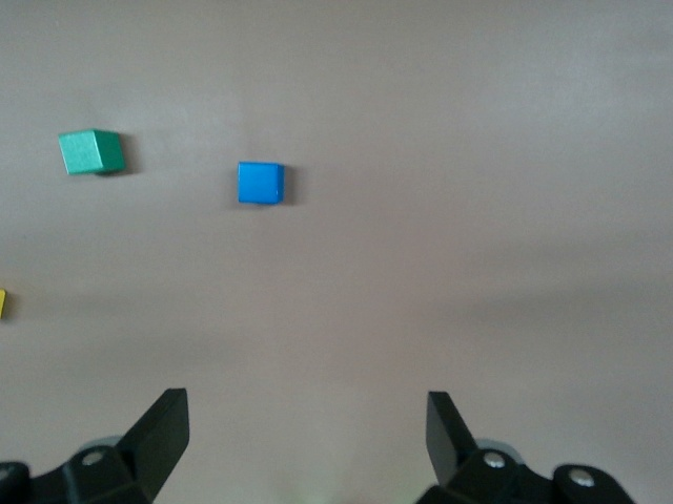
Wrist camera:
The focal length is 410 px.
What's the camera depth reading for point (318, 188) (cm)? No need to be exact. Leave out the unit.
54
Find the distance between point (546, 269) and the camera. Give it in cm. No need to be exact. Leave out the unit.
55
Where along the depth axis is point (188, 235), counting from the camera (cm)? No need to be exact. Leave out the unit.
57
What is the distance between the camera and point (354, 176) (cm)? No need to be exact. Leave out the unit.
54
How far does the camera sit from point (307, 364) (cm)? No need to be exact. Leave out the unit.
59
